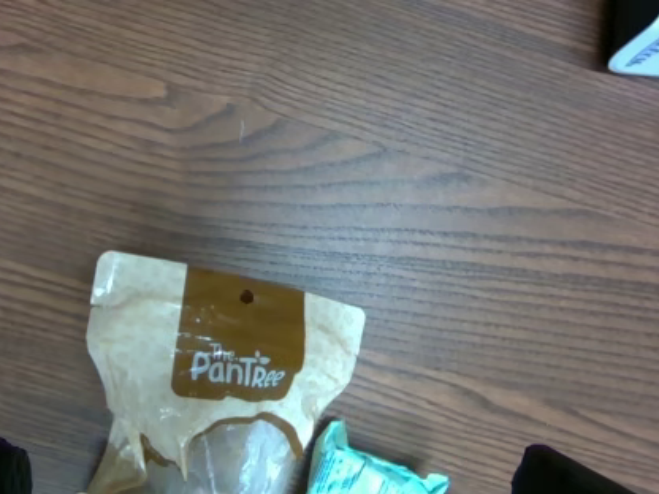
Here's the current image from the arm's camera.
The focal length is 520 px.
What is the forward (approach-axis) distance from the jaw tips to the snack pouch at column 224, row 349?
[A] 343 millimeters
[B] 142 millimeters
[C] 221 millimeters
[B]
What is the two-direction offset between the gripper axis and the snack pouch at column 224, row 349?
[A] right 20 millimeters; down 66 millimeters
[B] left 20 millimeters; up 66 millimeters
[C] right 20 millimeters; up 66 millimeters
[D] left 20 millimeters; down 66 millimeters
[D]
